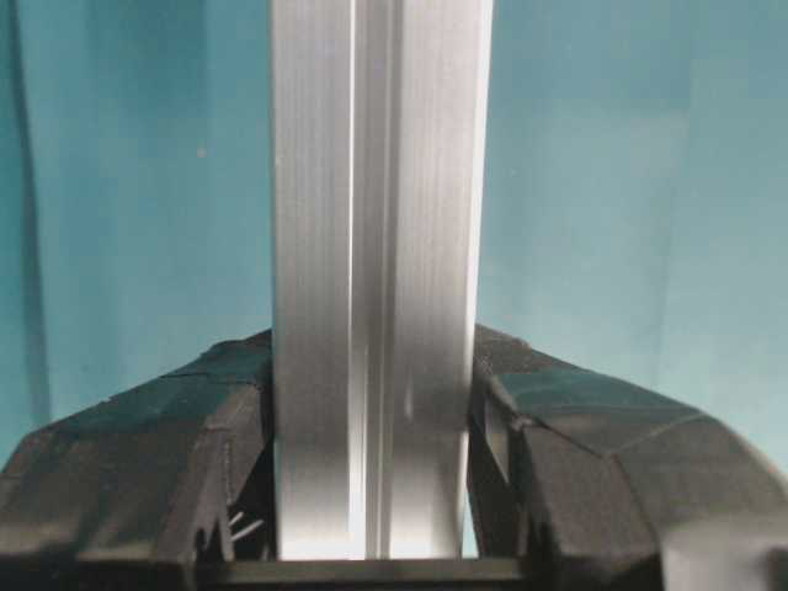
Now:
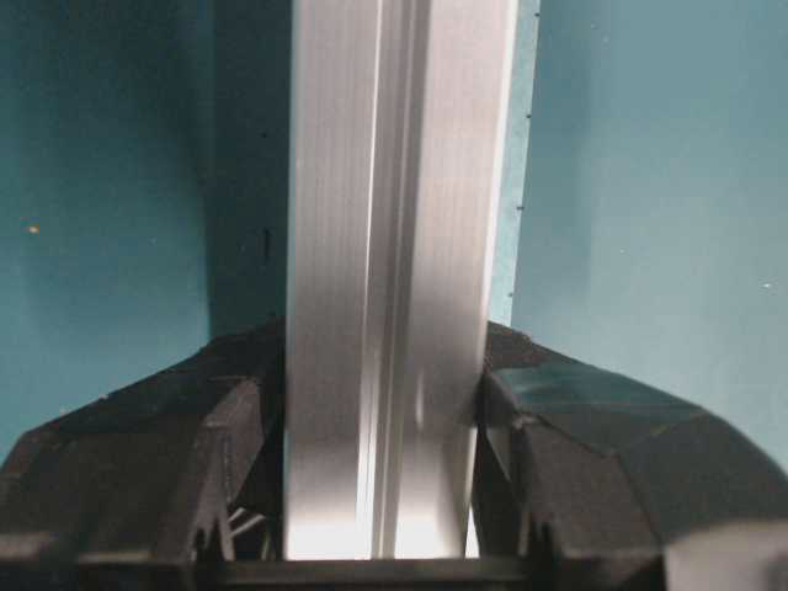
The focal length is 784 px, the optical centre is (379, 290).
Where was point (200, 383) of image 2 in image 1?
on the gripper
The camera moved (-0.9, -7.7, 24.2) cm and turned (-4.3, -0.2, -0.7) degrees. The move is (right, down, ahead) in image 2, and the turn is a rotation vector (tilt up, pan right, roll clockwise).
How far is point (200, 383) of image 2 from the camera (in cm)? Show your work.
Match in image 1: it moves with the camera, so can't triangulate
Depth by eye ≈ 10.3 cm
